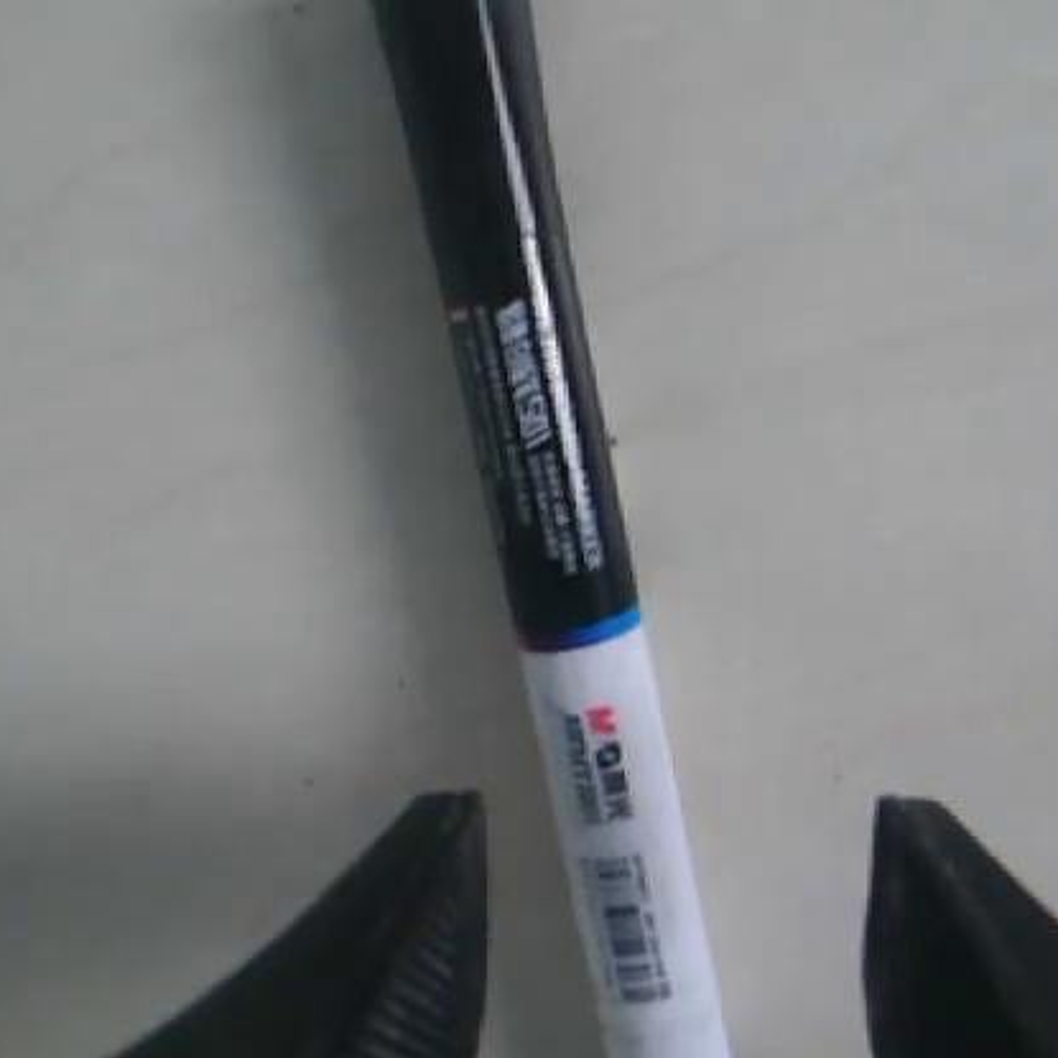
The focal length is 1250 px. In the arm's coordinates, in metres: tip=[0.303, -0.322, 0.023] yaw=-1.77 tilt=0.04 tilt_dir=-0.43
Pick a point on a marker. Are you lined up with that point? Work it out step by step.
Marker: pixel (551, 511)
Spot straight below the gripper: (688, 749)
Gap right in the image: about -0.014 m
Gap up in the image: about 0.031 m
Image right, in the arm's axes = (cos(yaw), sin(yaw)) = (cos(-1.77), sin(-1.77)) = (-0.198, -0.980)
Image up, in the arm's axes = (-sin(yaw), cos(yaw)) = (0.980, -0.198)
Move = gap right * image right + gap up * image up = -0.014 * (-0.198, -0.980) + 0.031 * (0.980, -0.198) = (0.033, 0.008) m
Goal = tip + move = (0.303, -0.322) + (0.033, 0.008) = (0.336, -0.314) m
Length of the move = sqrt(0.033^2 + 0.008^2) = 0.034 m
Lined up (within 0.02 m)? 0.034 >= 0.02, so no
